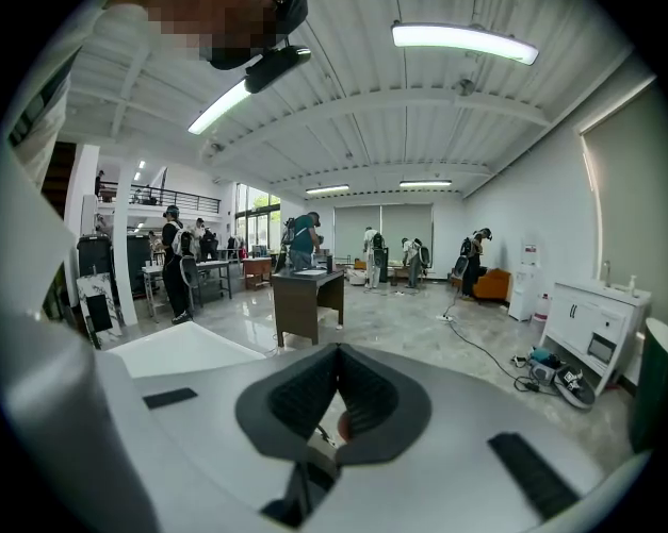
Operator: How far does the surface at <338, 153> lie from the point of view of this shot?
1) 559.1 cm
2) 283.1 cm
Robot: 2) 283.1 cm
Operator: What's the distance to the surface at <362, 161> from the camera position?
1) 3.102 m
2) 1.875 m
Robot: 1) 3.102 m
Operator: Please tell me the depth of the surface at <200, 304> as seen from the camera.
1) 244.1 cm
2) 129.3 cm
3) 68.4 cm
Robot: 1) 244.1 cm
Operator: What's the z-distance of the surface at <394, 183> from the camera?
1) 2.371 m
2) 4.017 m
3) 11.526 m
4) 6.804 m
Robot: 2) 4.017 m
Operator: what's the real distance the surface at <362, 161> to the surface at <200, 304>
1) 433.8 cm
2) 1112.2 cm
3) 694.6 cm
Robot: 1) 433.8 cm
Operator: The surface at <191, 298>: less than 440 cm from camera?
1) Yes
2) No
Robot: 1) Yes
